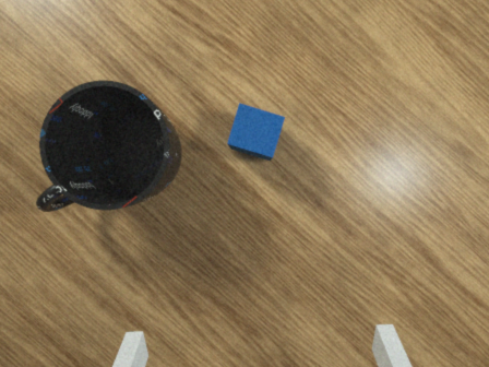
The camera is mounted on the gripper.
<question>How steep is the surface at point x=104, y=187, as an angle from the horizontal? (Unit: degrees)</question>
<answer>around 83 degrees</answer>
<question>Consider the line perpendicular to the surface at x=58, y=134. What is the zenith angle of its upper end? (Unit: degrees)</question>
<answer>around 89 degrees</answer>
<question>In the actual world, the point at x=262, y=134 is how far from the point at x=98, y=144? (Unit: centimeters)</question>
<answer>around 15 cm</answer>
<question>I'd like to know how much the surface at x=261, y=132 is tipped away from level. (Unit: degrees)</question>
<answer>around 0 degrees</answer>
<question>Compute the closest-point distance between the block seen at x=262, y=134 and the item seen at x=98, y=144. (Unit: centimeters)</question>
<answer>around 4 cm</answer>
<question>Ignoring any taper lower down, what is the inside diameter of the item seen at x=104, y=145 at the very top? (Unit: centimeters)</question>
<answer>around 8 cm</answer>
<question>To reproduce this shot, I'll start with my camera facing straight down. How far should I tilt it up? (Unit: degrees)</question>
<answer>around 1 degree</answer>
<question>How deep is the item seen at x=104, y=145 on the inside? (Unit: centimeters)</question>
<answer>around 7 cm</answer>
